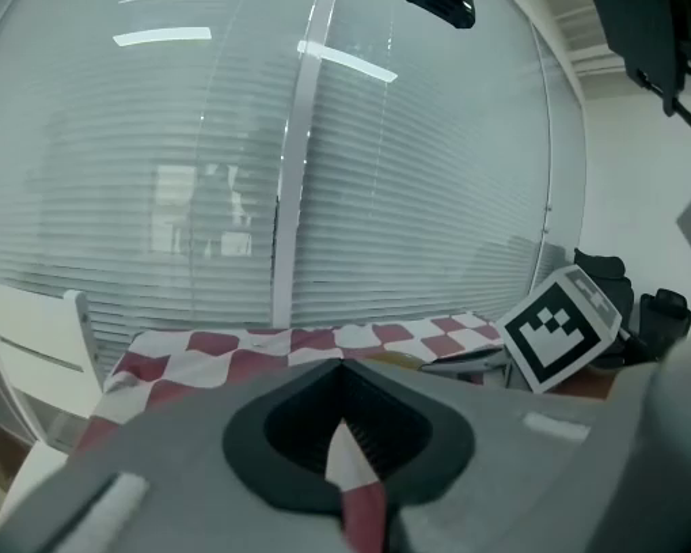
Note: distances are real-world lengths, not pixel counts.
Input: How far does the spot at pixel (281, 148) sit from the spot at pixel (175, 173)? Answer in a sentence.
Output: Between the spot at pixel (175, 173) and the spot at pixel (281, 148), the distance is 17.7 centimeters.
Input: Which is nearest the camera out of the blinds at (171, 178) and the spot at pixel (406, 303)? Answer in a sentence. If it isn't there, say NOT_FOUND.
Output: Of the two, the blinds at (171, 178) and the spot at pixel (406, 303), the one nearest the camera is the blinds at (171, 178).
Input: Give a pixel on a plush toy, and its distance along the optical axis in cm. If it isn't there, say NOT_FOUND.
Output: NOT_FOUND
